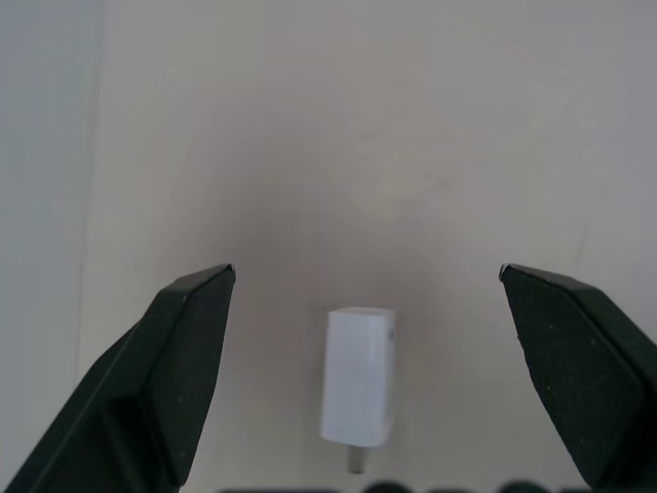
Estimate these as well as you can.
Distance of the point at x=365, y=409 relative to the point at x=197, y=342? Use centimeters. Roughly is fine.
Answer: About 7 cm
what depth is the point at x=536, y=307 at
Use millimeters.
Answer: About 87 mm
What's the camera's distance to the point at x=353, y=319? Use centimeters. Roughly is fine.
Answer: About 13 cm
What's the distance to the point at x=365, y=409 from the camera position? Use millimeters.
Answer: About 129 mm
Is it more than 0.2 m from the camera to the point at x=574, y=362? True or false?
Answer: False
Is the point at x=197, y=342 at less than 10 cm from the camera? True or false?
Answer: True
